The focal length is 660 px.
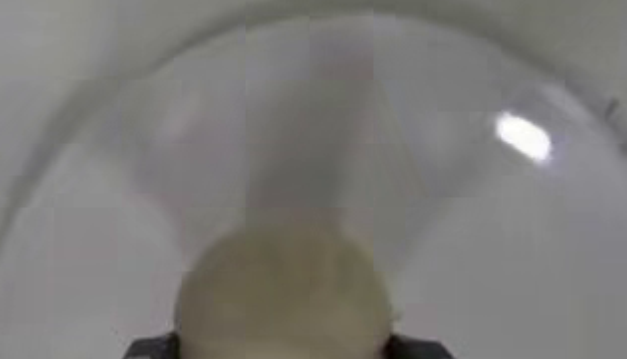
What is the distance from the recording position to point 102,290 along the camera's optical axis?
291 millimetres

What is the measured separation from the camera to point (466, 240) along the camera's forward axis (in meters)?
0.323

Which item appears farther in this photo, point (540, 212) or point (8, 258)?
point (540, 212)

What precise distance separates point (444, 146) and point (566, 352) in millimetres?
122

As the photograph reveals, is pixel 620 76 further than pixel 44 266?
Yes

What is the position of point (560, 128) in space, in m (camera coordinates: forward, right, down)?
(0.330, 0.119, -0.025)

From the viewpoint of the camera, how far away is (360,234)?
31.3 centimetres

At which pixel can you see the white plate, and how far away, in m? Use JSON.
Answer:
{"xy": [108, 184], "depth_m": 0.282}

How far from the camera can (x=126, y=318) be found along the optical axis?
294 millimetres

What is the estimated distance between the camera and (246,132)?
297mm

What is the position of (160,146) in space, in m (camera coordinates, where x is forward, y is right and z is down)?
(0.286, -0.068, -0.015)

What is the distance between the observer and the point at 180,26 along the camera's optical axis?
298 millimetres

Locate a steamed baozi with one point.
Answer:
(284, 314)

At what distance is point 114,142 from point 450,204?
0.159 metres

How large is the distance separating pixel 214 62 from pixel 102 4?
0.189ft

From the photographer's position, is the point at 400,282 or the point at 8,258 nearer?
the point at 8,258

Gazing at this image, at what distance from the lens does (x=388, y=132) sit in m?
0.310

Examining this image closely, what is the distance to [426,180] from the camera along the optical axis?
31.6cm

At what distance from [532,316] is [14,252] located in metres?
0.247
